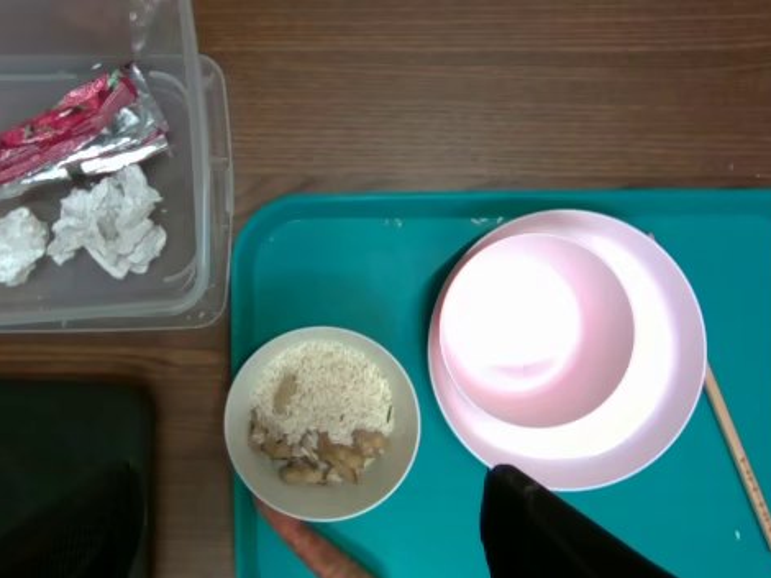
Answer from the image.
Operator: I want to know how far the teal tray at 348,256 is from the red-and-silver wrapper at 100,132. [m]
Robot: 0.180 m
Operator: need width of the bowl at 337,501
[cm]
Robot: 12.0 cm
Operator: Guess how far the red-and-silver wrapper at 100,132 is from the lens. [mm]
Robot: 336 mm
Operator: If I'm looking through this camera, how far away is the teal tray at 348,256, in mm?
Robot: 372 mm
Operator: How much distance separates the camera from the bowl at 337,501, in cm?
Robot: 33.9 cm
